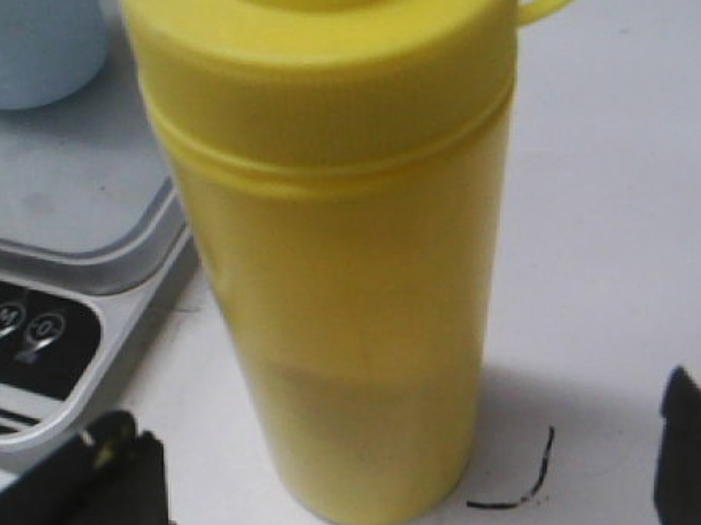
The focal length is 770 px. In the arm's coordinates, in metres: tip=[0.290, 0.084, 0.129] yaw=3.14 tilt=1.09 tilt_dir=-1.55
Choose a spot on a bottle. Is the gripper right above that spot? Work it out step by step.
Bottle: pixel (322, 35)
Spot straight below the gripper: below the picture
Gap right in the picture ≈ -0.008 m
Gap up in the picture ≈ 0.036 m
Picture right, in the arm's axes = (cos(yaw), sin(yaw)) = (cos(3.14), sin(3.14)) = (-1.000, 0.002)
Picture up, in the arm's axes = (-sin(yaw), cos(yaw)) = (-0.002, -1.000)
Move = gap right * picture right + gap up * picture up = -0.008 * (-1.000, 0.002) + 0.036 * (-0.002, -1.000) = (0.008, -0.036) m
Target = tip + move = (0.290, 0.084) + (0.008, -0.036) = (0.298, 0.048) m
Distance to move = sqrt(0.008^2 + (-0.036)^2) = 0.037 m
Lined up (within 0.02 m)? 0.037 >= 0.02, so no
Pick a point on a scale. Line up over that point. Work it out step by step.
Scale: pixel (40, 231)
Spot straight below the gripper: below the picture
Gap right in the picture ≈ -0.120 m
Gap up in the picture ≈ 0.121 m
Picture right, in the arm's axes = (cos(yaw), sin(yaw)) = (cos(3.14), sin(3.14)) = (-1.000, 0.002)
Picture up, in the arm's axes = (-sin(yaw), cos(yaw)) = (-0.002, -1.000)
Move = gap right * picture right + gap up * picture up = -0.120 * (-1.000, 0.002) + 0.121 * (-0.002, -1.000) = (0.120, -0.121) m
Target = tip + move = (0.290, 0.084) + (0.120, -0.121) = (0.410, -0.037) m
Distance to move = sqrt(0.120^2 + (-0.121)^2) = 0.170 m
Lined up already (within 0.02 m)? 0.170 >= 0.02, so no
